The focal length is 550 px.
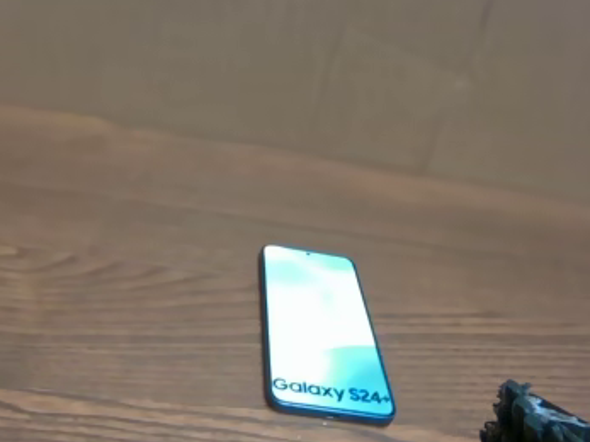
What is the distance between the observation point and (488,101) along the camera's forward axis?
64.8cm

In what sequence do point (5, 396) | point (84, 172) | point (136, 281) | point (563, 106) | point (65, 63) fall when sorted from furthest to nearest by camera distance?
point (563, 106) → point (65, 63) → point (84, 172) → point (136, 281) → point (5, 396)

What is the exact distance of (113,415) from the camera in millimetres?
275

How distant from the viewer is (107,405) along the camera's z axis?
27.9 cm

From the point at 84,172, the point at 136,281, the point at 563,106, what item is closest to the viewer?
the point at 136,281

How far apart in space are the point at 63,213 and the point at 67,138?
0.134 metres

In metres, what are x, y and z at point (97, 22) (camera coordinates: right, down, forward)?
(-0.198, -0.199, 0.534)

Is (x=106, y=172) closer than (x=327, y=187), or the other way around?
(x=106, y=172)

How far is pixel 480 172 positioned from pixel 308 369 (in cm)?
44.9

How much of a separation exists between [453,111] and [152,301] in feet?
1.432

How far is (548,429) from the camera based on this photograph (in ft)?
0.282

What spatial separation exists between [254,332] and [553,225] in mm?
421

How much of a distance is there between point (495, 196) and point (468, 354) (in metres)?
0.314

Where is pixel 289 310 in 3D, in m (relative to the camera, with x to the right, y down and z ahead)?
(-0.004, 0.059, 0.370)

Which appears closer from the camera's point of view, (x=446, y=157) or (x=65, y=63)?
(x=65, y=63)

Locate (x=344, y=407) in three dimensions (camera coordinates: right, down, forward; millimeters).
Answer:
(27, 104, 313)

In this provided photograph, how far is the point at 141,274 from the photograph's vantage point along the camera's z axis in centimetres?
37.6

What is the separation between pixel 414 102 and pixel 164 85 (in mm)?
278

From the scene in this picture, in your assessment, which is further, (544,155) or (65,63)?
(544,155)

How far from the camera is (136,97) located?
1.902 ft

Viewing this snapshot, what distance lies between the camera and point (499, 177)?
703mm

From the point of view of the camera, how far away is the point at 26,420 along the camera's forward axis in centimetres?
25.8

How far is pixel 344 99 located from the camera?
619mm
